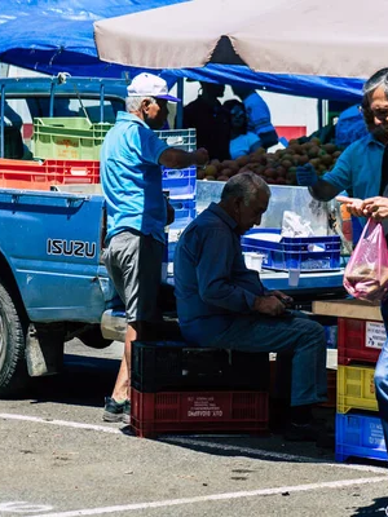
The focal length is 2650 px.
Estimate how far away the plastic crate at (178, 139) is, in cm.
1796.0
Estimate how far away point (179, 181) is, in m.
17.115
